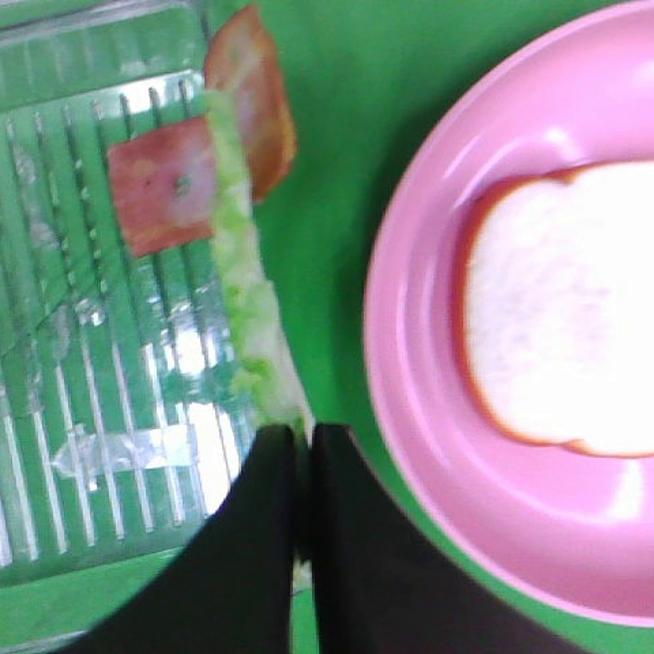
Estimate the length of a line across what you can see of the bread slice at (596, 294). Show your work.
True span ≈ 9.9 cm
Endpoints: (596, 165), (596, 453)
Span in pixels = 453 - 165 = 288 px
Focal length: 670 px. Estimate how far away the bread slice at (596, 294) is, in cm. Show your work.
Depth = focal length · true span / span in pixels = 670 · 9.9 / 288 = 23.0 cm
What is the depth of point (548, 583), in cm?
23.5
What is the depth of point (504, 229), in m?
0.234
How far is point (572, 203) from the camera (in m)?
0.231
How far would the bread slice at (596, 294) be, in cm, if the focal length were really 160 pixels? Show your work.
Depth = focal length · true span / span in pixels = 160 · 9.9 / 288 = 5.5 cm
